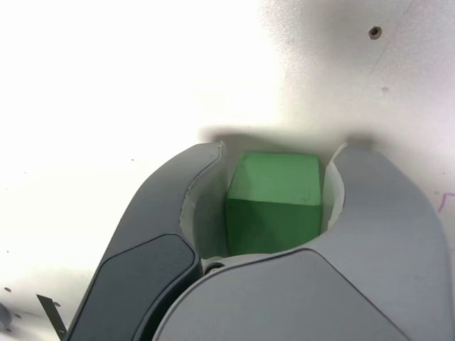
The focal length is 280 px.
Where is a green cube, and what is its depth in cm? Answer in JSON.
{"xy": [274, 202], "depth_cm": 11.0}
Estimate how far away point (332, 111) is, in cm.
12.6
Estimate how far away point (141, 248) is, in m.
0.072
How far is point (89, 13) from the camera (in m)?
0.127
